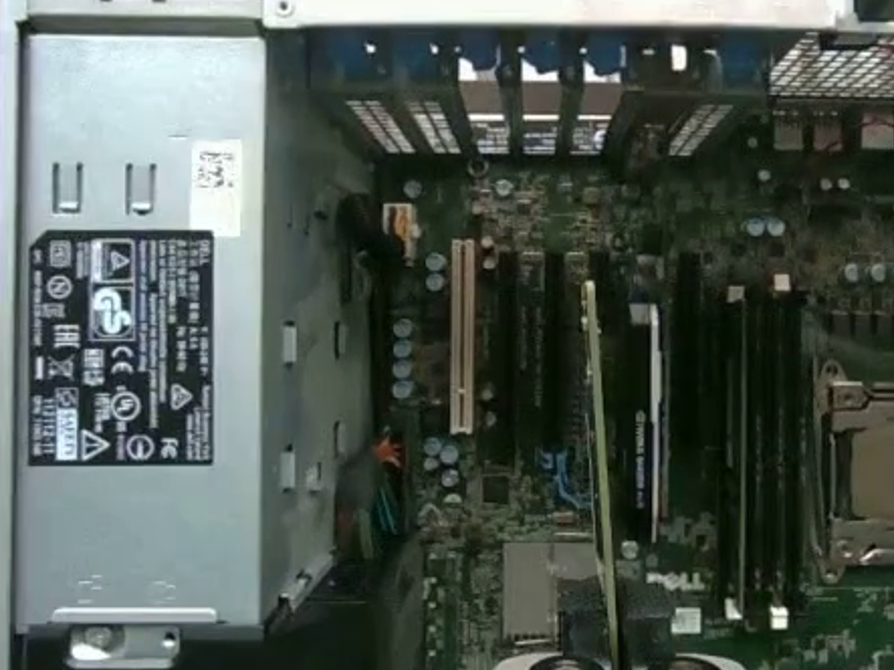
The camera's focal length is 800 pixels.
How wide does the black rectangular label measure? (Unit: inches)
1.9 inches.
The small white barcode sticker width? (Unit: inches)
0.6 inches.
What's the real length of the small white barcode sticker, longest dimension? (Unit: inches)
1.0 inches.
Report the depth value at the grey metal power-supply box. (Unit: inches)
10.1 inches.
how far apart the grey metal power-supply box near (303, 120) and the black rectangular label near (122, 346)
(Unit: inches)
3.5 inches.
